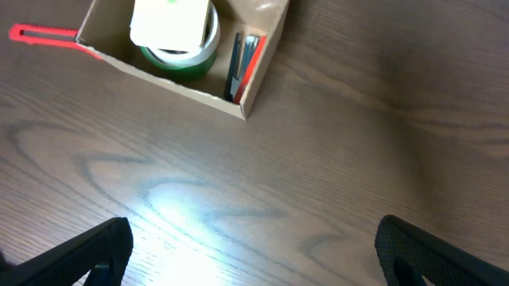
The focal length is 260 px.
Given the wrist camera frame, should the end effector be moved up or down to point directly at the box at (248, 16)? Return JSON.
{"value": "up"}
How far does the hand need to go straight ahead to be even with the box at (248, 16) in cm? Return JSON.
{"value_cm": 31.5}
